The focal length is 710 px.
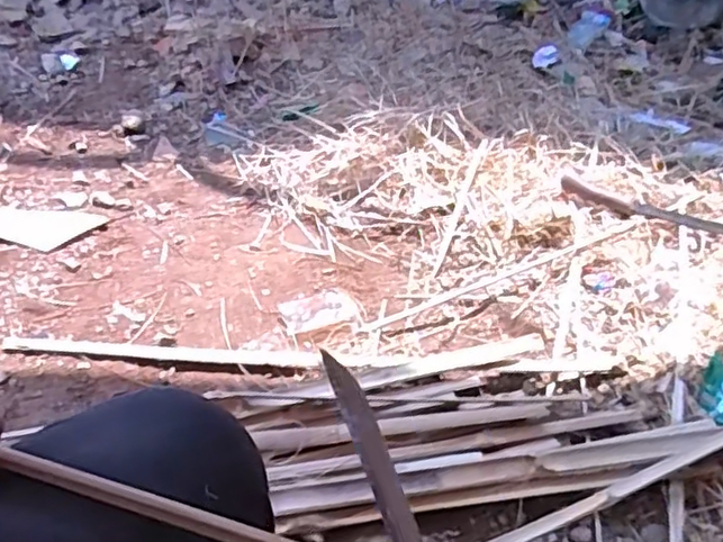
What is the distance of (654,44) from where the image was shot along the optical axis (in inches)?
74.03

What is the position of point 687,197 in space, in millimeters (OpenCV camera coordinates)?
(609, -138, 1334)

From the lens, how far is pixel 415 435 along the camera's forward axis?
0.92 metres

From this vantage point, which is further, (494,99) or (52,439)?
(494,99)

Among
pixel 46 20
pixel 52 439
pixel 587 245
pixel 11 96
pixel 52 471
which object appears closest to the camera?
pixel 52 471

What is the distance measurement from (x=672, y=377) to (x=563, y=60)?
3.212ft

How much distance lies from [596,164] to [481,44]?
0.60 m

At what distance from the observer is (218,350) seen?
1043mm

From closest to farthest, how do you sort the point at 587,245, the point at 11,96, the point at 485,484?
the point at 485,484
the point at 587,245
the point at 11,96

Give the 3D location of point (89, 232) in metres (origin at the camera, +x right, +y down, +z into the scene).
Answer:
(-0.467, -0.066, 1.200)

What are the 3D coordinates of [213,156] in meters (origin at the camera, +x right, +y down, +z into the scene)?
(-0.300, -0.231, 1.420)

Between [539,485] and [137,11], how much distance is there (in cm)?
156.3

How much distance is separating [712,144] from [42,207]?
135.6 cm

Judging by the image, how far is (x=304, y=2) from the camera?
1897 millimetres

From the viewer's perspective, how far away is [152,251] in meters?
1.19

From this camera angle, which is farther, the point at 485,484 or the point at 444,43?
the point at 444,43

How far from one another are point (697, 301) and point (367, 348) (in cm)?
53.3

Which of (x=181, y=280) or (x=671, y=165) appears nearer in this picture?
(x=181, y=280)

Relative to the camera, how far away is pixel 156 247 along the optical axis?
1.20 meters

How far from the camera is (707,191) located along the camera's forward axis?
1.35m

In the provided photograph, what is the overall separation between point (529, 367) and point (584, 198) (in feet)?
1.36

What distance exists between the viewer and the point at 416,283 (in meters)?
1.20

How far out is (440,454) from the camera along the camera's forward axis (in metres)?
0.92
